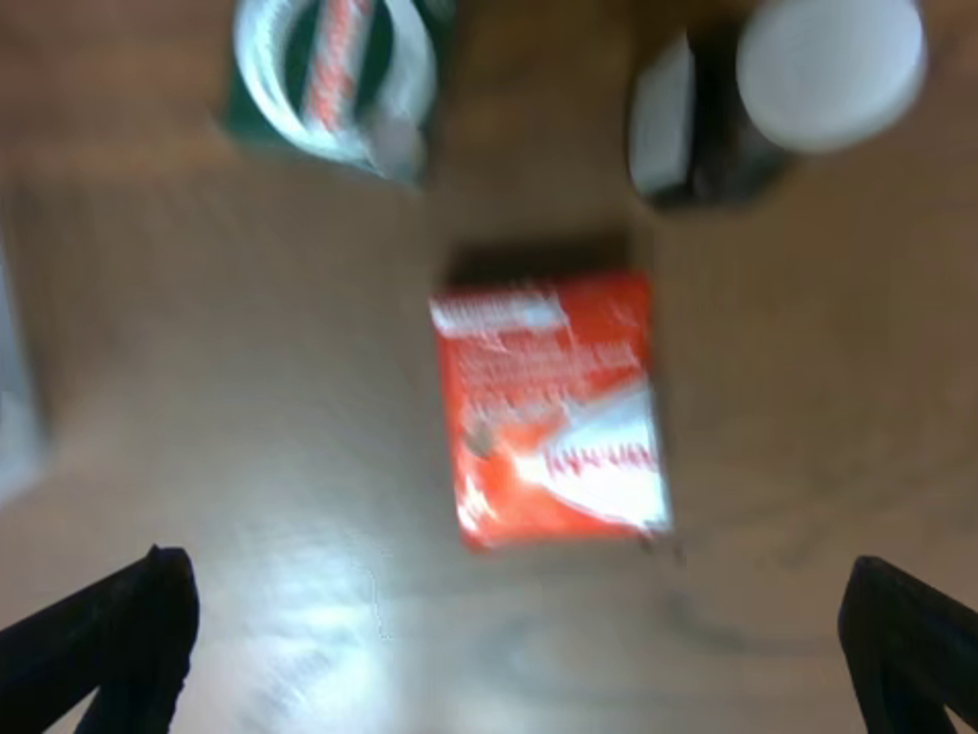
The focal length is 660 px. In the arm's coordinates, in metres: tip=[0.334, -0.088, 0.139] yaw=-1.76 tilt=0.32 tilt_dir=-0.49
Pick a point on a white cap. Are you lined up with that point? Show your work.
White cap: pixel (834, 51)
Going straight down, the gripper lands at: (482, 428)
Gap right in the picture ≈ 0.064 m
Gap up in the picture ≈ 0.091 m
Picture right, in the arm's axes = (cos(yaw), sin(yaw)) = (cos(-1.76), sin(-1.76)) = (-0.188, -0.982)
Picture up, in the arm's axes = (-sin(yaw), cos(yaw)) = (0.982, -0.188)
Move = gap right × picture right + gap up × picture up = 0.064 × (-0.188, -0.982) + 0.091 × (0.982, -0.188) = (0.077, -0.080) m
Goal = tip + move = (0.334, -0.088) + (0.077, -0.080) = (0.411, -0.168) m
Length of the move = √(0.077² + (-0.080)²) = 0.111 m
Lined up (within 0.02 m)? 0.111 ≥ 0.02, so no
